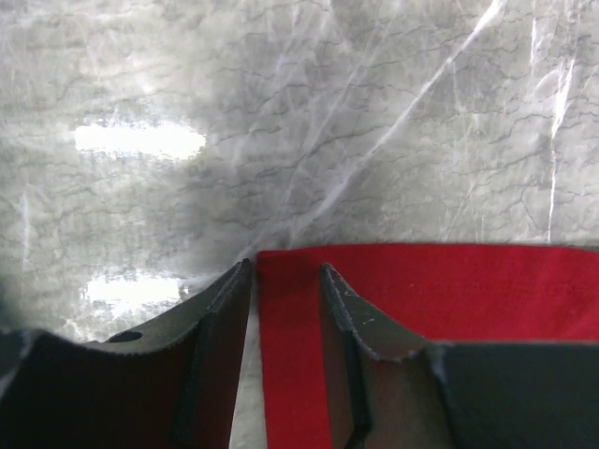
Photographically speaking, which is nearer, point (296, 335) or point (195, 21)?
point (195, 21)

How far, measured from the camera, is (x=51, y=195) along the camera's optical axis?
13.3cm

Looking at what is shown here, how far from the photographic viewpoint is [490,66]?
0.15 meters

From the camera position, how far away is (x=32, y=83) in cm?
12.2

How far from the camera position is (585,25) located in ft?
0.49

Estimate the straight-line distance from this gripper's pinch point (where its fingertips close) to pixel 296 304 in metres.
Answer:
0.02

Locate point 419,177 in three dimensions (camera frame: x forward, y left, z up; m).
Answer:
(0.155, -0.052, 0.021)

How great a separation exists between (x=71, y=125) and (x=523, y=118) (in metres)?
0.18

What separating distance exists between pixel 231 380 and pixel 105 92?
106 millimetres

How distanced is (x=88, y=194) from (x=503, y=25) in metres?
0.17

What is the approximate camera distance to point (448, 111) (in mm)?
150

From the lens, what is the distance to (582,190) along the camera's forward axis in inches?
6.73

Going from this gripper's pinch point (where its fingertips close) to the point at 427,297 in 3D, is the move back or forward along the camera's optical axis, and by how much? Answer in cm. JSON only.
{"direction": "forward", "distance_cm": 1.9}

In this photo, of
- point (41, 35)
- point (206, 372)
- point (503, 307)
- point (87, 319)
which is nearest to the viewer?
point (206, 372)

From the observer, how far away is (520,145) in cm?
15.9

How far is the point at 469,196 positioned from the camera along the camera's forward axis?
0.16 meters

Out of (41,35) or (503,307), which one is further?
(503,307)

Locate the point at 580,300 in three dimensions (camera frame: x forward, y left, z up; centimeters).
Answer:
(18.3, -14.2, -3.7)

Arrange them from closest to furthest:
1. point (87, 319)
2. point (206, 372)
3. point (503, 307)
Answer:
point (206, 372)
point (87, 319)
point (503, 307)

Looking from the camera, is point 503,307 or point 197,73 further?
point 503,307

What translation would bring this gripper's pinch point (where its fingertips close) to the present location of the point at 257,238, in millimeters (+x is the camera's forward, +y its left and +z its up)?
(1, 11, 13)

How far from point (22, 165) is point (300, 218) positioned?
103 millimetres

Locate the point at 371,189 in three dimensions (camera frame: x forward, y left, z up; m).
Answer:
(0.153, -0.030, 0.016)

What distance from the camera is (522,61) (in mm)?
149

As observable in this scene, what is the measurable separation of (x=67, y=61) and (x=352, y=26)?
0.330 ft

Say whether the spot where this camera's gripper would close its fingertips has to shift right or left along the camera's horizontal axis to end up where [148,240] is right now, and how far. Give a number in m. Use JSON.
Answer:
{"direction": "left", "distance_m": 0.053}

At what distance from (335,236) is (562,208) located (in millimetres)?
112
